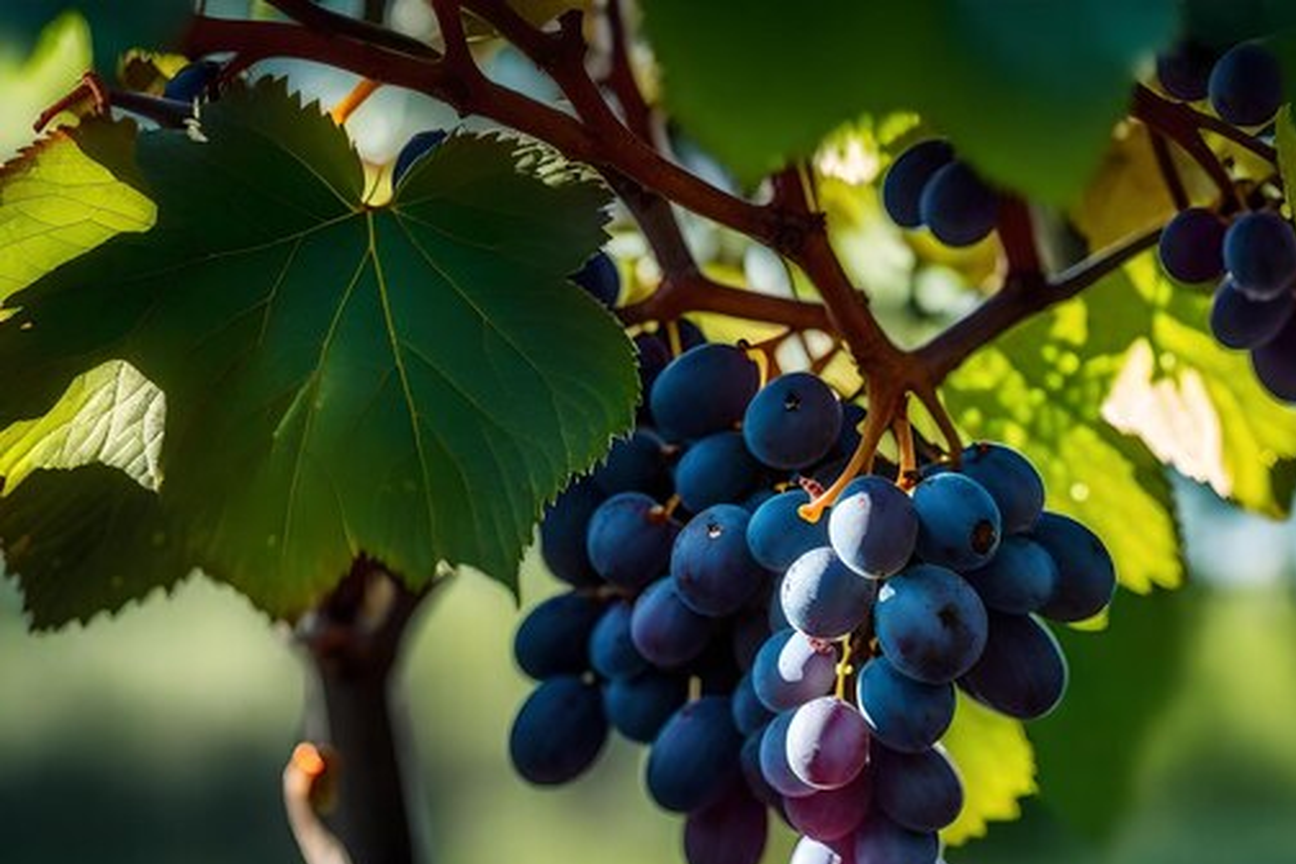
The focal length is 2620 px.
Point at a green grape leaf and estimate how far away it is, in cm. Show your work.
Location: (1073, 430)
Edges: (1017, 327), (1171, 587)
Size in the image = √((1171 - 1017)² + (587 - 327)²) = 302 px
True size ≈ 5.3 cm
Depth = focal length · true size / size in the image = 2620 · 5.3 / 302 = 46.0 cm
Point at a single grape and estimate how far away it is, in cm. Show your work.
Location: (693, 757)
Edges: (664, 808), (726, 698)
Size in the image = √((726 - 664)² + (808 - 698)²) = 126 px
True size ≈ 1.9 cm
Depth = focal length · true size / size in the image = 2620 · 1.9 / 126 = 39.5 cm
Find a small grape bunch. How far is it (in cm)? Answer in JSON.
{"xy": [798, 636], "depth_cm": 37.5}
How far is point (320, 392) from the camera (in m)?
0.360
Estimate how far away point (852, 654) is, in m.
0.384
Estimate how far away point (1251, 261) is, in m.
0.404
